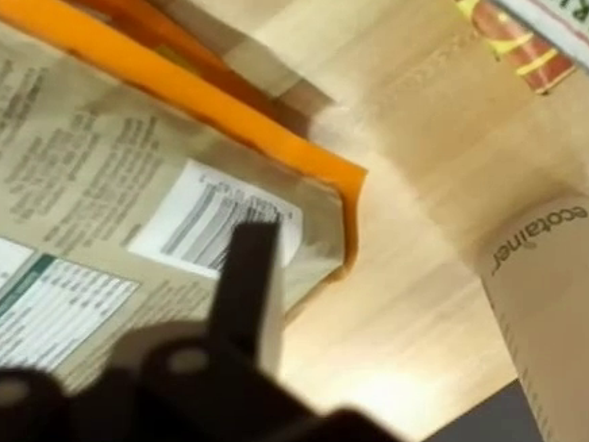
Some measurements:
Find the depth of the surface at x=507, y=280. A rough figure will do. Tell me briefly.
Approximately 40 centimetres.

So how far away from us is the surface at x=211, y=76 in this picture? A rough figure will do. Tell me briefly.
29 centimetres from the camera.

How far is the surface at x=505, y=50 from where the picture was taken? A rough figure will do. Answer in a sentence.
I'd say 26 centimetres.

